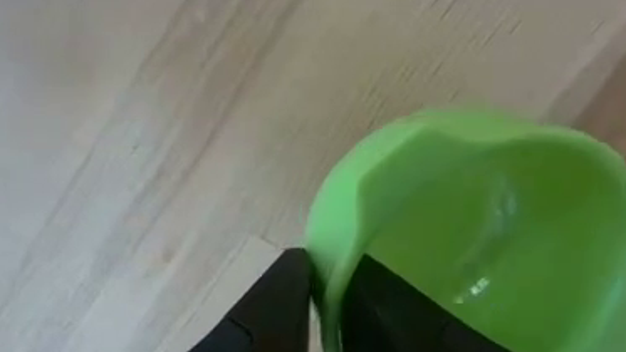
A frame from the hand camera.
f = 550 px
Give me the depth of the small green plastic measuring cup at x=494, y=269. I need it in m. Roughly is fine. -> ~0.13 m
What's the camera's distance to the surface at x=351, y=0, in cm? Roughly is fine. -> ~12 cm
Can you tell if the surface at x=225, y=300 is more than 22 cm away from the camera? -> no
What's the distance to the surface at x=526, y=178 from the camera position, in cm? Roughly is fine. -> ~12 cm
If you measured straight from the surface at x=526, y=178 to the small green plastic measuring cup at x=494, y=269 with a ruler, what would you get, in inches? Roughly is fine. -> ~1 in
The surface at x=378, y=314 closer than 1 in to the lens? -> no
